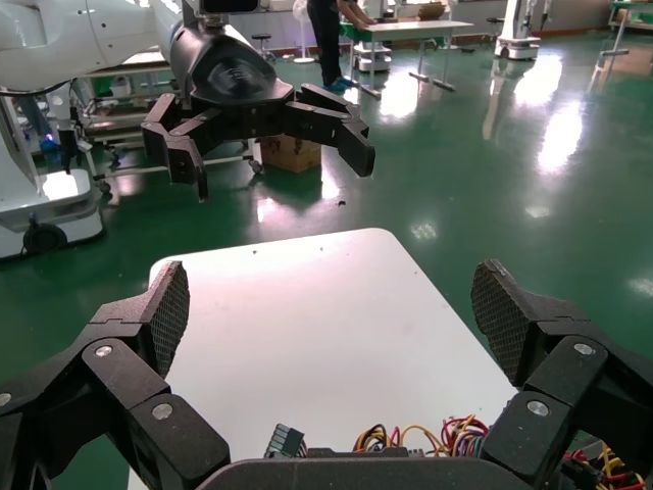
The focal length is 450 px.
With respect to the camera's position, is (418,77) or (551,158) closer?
(551,158)

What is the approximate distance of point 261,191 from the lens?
11.145ft

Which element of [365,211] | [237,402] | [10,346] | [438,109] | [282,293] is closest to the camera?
[237,402]

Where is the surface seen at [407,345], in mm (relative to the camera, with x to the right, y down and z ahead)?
(147, 183, 819)

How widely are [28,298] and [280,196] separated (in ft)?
5.692

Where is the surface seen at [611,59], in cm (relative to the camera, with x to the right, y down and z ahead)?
(400.3, -260.8, 648.3)

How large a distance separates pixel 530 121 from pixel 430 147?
47.63 inches

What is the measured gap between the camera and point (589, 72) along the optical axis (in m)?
5.933

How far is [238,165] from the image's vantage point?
384.4 cm

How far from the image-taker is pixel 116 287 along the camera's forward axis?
2.462 metres

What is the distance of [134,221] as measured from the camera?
10.220 ft

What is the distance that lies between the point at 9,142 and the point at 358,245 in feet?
7.913

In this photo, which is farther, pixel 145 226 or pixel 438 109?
pixel 438 109

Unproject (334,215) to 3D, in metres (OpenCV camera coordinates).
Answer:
(0.046, -0.191, 2.943)

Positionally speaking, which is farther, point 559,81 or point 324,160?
point 559,81

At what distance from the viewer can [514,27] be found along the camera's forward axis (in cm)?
662.5

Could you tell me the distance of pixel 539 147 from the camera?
3.764 meters

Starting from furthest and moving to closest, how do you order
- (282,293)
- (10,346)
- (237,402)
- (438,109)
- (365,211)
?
1. (438,109)
2. (365,211)
3. (10,346)
4. (282,293)
5. (237,402)

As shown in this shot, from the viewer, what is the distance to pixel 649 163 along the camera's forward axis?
3444mm

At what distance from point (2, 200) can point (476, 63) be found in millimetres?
6209

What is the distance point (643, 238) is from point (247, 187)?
8.460 ft

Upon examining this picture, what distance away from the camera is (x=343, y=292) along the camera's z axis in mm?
950

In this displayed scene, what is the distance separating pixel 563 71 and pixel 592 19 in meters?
3.314
